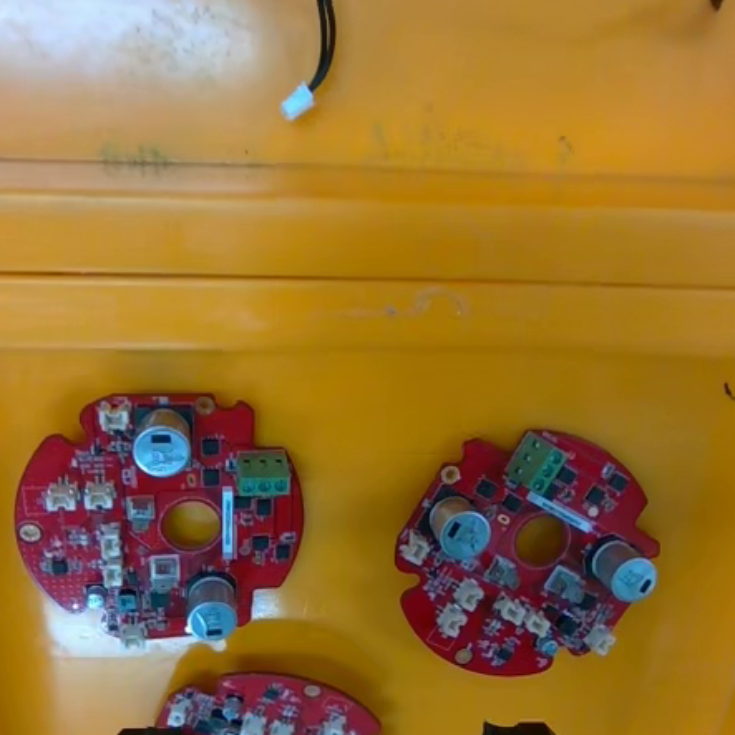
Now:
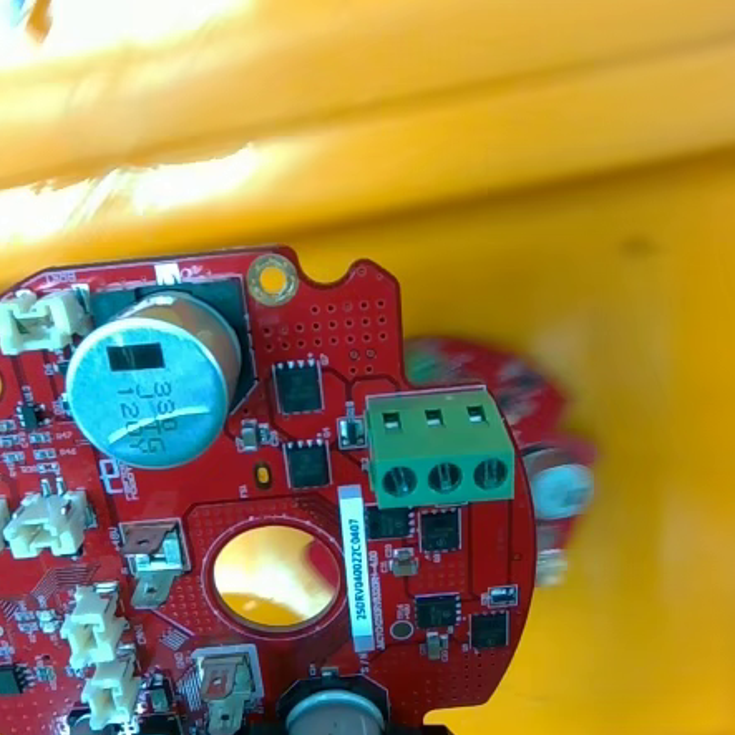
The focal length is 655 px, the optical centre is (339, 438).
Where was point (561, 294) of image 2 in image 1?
[662, 416]
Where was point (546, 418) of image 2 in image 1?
[625, 515]
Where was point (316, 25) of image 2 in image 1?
[534, 166]
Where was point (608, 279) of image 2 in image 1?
[700, 411]
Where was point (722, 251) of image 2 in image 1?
out of view
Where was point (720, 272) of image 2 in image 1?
out of view
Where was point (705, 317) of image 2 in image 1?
out of view
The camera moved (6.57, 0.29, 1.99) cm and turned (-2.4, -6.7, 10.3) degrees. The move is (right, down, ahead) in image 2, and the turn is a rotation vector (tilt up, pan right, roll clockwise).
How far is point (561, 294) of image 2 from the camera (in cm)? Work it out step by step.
In image 1: (662, 416)
Lens distortion: small
With the camera's turn undone = (662, 416) rotated by (2.4, 6.7, -10.3) degrees = (752, 317)
Disparity in x = 752 - 561 = 191 px
Pixels from centre = 752 - 339 = 413 px
Depth = (focal length * move right - pixels from centre * move ahead) / disparity = (655 * 6.57 - 413 * 1.99) / 191 = (4303.35 - 821.87) / 191 = 3481.48 / 191 = 18.2 cm
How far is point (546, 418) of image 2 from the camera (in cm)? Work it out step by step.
In image 1: (625, 515)
Lens distortion: small
With the camera's turn undone = (625, 515) rotated by (2.4, 6.7, -10.3) degrees = (728, 429)
Disparity in x = 728 - 546 = 182 px
Pixels from centre = 728 - 339 = 389 px
Depth = (focal length * move right - pixels from centre * move ahead) / disparity = (655 * 6.57 - 389 * 1.99) / 182 = (4303.35 - 774.11) / 182 = 3529.24 / 182 = 19.4 cm
